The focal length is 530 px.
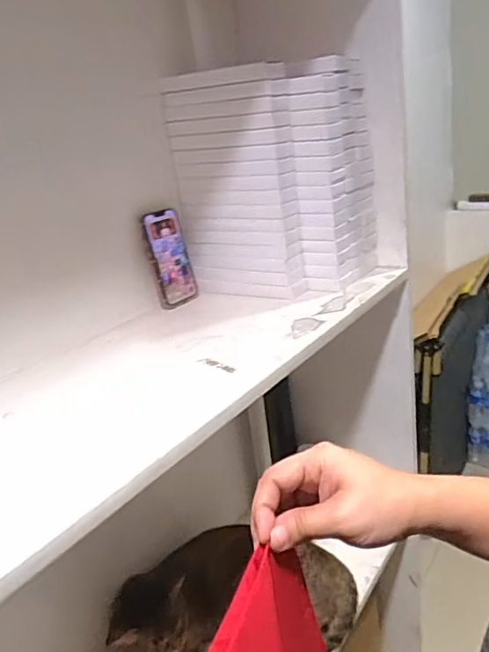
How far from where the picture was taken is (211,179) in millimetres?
834

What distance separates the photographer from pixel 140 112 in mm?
816

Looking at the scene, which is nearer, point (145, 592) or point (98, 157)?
point (145, 592)

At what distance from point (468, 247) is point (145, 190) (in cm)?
153.3

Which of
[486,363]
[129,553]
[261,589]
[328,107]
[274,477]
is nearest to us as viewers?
[261,589]

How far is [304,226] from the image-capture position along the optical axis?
2.640 ft

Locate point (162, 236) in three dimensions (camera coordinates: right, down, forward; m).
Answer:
(-0.126, -0.140, 0.841)

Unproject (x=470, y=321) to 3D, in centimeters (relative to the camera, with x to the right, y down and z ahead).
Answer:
(83.2, -1.7, 188.8)

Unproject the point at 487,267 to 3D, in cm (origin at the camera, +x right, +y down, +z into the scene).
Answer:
(89.0, -21.3, 187.0)

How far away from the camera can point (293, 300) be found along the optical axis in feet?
2.753

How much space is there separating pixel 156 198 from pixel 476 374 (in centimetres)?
149.0

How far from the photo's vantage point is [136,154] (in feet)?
2.791

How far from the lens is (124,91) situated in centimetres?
80.3

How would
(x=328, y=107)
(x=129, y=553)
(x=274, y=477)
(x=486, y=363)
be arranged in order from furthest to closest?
1. (x=486, y=363)
2. (x=129, y=553)
3. (x=328, y=107)
4. (x=274, y=477)

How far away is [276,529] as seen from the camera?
1.129ft

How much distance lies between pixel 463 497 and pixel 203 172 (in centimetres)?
64.1

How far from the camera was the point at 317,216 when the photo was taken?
0.796 metres

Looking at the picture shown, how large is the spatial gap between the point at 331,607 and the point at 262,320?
45.9 cm

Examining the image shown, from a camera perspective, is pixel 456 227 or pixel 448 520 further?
pixel 456 227

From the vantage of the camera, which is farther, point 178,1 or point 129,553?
point 129,553

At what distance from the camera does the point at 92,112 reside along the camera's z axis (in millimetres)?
819

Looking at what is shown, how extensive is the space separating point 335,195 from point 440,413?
144.7cm

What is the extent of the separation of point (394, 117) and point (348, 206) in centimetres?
20.7
